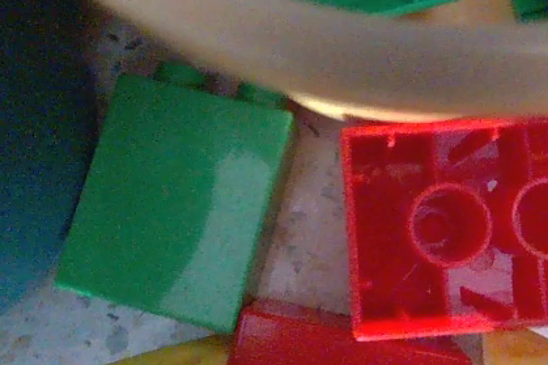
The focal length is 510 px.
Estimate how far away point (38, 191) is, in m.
0.073
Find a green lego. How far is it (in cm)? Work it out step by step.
Location: (178, 202)
Edge pixels: (145, 309), (214, 95)
Size in pixels = √((214 - 145)² + (309 - 95)²) = 225 px
Physical size ≈ 3.7 cm
Depth = focal length · physical size / size in pixels = 510 · 3.7 / 225 = 8.4 cm
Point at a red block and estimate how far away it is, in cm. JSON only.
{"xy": [501, 225], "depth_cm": 7.8}
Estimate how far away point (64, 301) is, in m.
0.098
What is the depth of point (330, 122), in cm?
10.2
